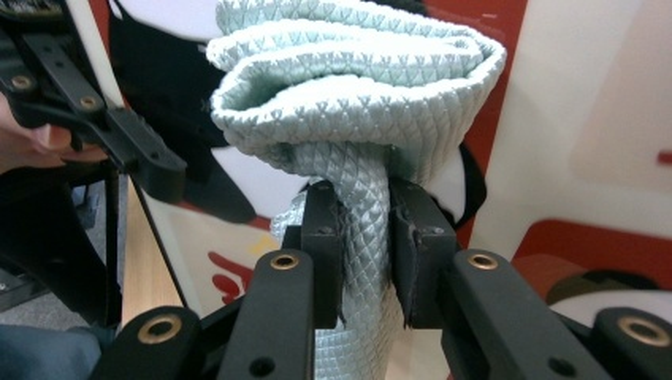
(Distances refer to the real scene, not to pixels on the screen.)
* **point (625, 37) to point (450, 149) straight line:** 4 centimetres
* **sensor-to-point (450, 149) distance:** 8 centimetres
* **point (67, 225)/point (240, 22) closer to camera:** point (240, 22)
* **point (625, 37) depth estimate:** 7 centimetres
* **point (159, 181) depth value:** 13 centimetres
